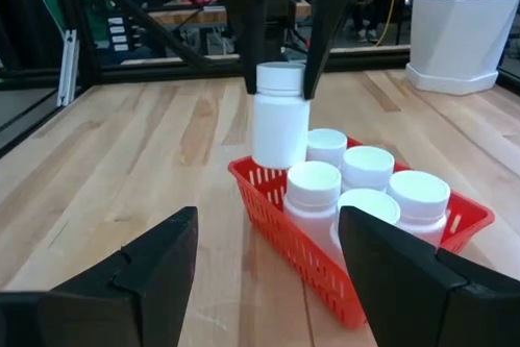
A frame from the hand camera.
The gripper needs to line up with the red basket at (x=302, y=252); what side-to-side move does that take? right 0.027 metres
What offset, measured in the gripper's frame, separates the fingertips from the bottle at (x=281, y=107)? right 0.014 metres, up 0.013 metres, forward 0.130 metres
Distance of the red basket from the lens? 0.219 metres
